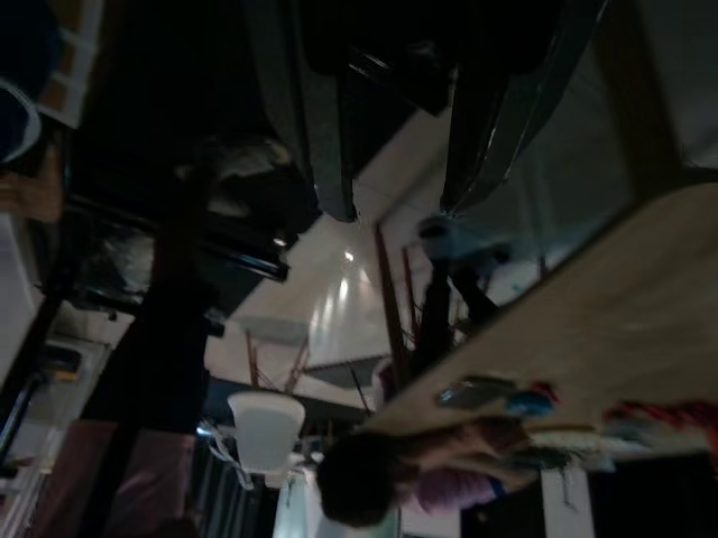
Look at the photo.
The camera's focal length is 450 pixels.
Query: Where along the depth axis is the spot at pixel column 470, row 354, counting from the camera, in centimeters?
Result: 50.7 cm
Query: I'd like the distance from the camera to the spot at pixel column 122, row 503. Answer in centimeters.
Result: 80.8 cm
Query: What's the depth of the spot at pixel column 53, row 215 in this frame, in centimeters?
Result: 114.1 cm
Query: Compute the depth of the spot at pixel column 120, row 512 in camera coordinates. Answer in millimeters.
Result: 804 mm
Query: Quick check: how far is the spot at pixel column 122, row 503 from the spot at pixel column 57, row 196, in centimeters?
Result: 71.4 cm
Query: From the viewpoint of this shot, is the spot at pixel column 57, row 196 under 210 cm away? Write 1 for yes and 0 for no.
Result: 1
